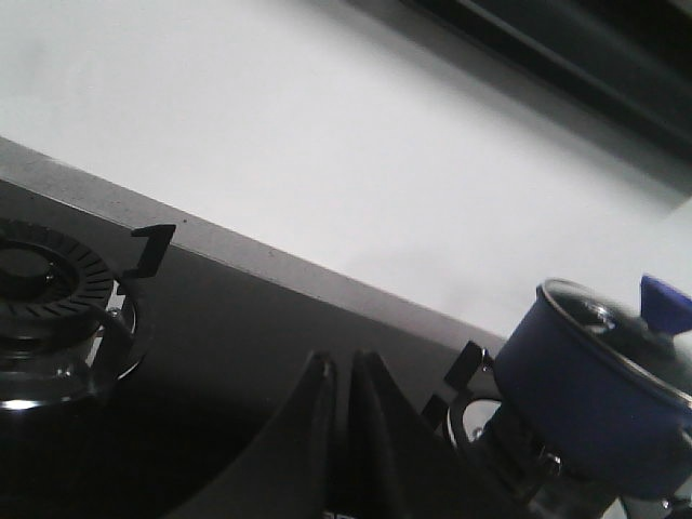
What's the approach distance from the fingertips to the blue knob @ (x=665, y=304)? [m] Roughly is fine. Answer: 0.24 meters
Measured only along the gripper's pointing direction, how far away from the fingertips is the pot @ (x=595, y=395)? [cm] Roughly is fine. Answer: 19 centimeters
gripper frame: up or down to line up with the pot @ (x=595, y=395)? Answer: down
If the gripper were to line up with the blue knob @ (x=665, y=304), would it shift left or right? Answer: right
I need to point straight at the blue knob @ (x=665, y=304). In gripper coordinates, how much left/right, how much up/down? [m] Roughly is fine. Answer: right by 0.23 meters, then down by 0.11 meters
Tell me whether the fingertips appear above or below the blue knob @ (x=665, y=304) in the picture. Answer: below
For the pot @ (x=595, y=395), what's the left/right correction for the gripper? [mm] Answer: right by 165 millimeters
